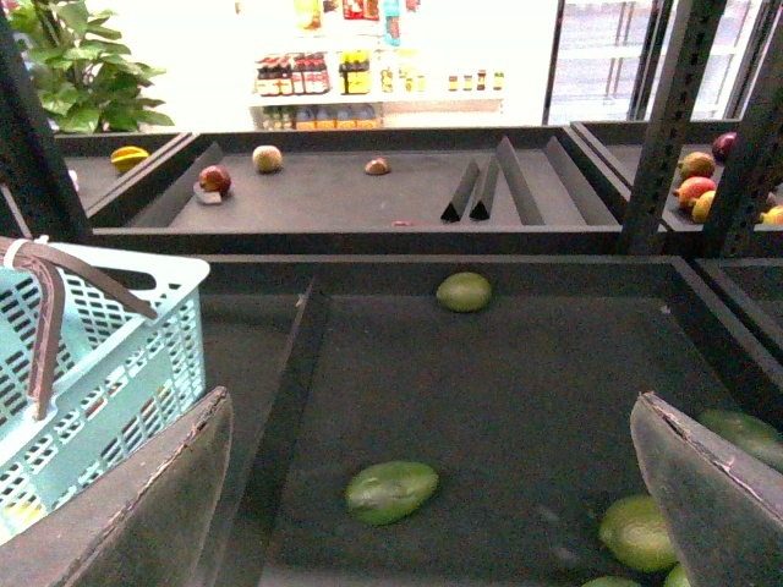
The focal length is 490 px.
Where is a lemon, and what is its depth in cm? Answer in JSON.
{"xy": [466, 292], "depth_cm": 81.0}
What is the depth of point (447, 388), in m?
0.68
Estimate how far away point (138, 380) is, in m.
0.47
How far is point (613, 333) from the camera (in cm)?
77.4
